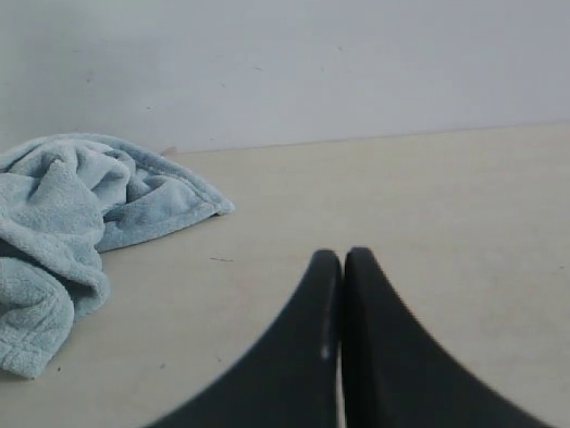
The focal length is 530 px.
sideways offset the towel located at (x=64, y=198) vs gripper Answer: About 21.4 cm left.
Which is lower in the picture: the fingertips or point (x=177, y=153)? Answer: In the picture, the fingertips appear lower than point (x=177, y=153).
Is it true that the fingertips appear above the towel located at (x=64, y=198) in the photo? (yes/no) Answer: No.
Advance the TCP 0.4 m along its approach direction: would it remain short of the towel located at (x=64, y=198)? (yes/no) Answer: No.
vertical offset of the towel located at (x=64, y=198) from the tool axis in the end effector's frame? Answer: Move 11.1 cm down.
